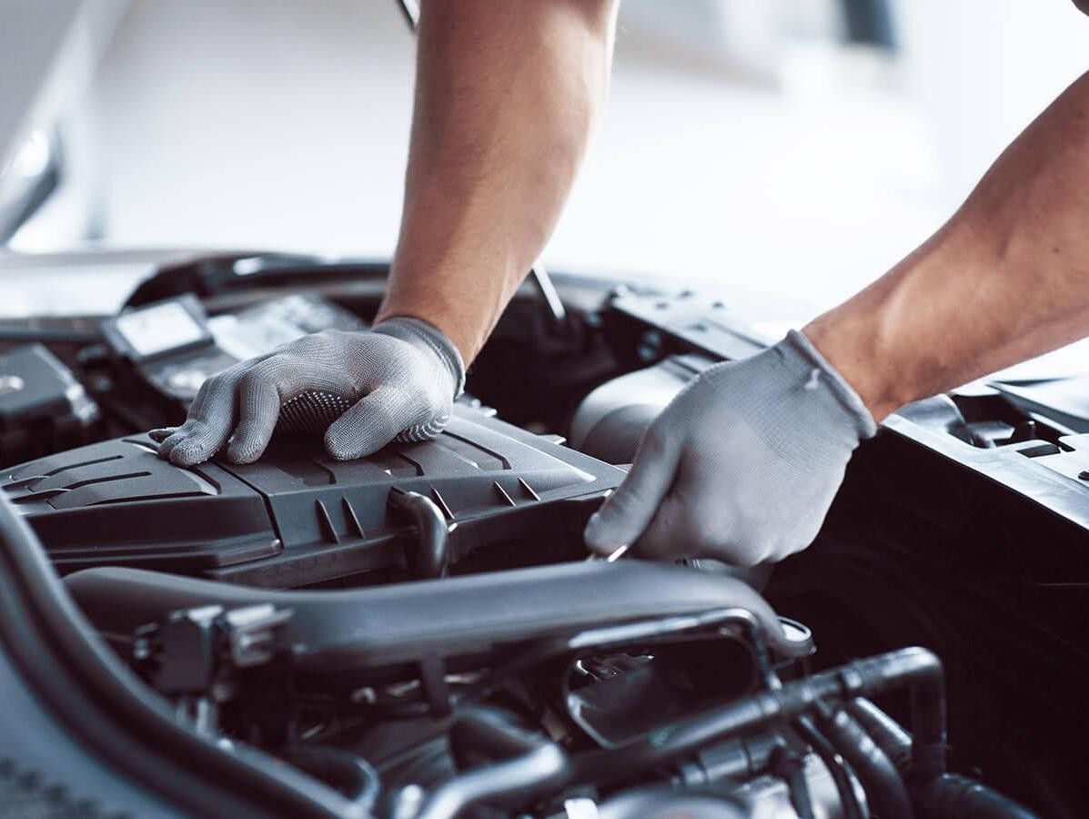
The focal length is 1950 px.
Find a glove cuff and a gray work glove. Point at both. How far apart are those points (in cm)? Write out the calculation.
Glove cuff: at (831, 382), depth ≈ 106.8 cm
Gray work glove: at (325, 396), depth ≈ 116.9 cm
Offset in the image plane ≈ 28.9 cm
Depth offset = 116.9 - 106.8 = 10.1 cm
Total distance = √(offset in the image plane² + depth offset²) = √(28.9² + 10.1²) = 30.6 cm
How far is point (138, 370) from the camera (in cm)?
148.3
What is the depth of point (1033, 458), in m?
1.14
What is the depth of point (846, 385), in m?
1.06
